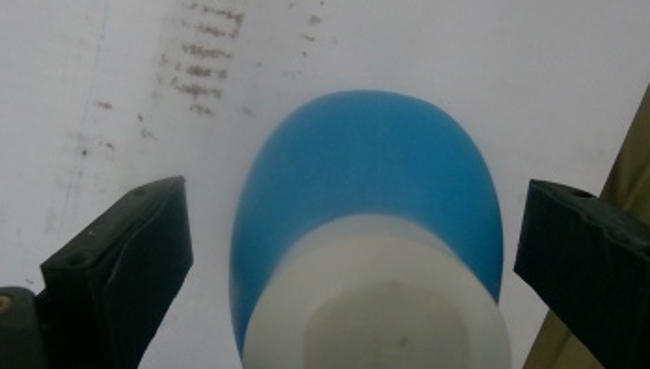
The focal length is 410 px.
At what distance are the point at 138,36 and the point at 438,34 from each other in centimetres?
17.0

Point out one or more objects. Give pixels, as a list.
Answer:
- upright blue bottle [365, 177]

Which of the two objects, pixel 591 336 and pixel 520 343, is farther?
pixel 520 343

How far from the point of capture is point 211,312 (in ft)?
0.830

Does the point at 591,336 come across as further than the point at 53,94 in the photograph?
No

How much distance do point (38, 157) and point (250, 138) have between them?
133 mm

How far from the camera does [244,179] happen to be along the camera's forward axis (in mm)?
238

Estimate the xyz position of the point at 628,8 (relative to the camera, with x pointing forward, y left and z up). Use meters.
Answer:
(0.215, -0.161, 0.094)

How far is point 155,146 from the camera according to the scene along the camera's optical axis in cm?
23.6

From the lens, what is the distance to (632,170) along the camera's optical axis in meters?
0.354

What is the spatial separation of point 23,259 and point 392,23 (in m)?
0.269

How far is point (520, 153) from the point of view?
230mm

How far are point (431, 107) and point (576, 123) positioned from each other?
0.267ft

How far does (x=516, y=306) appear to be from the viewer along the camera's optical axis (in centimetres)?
24.5

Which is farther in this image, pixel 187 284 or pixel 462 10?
pixel 187 284

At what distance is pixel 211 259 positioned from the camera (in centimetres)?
24.7

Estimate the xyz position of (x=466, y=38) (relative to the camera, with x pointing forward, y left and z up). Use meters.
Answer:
(0.220, -0.077, 0.080)

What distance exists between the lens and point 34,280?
25.4cm
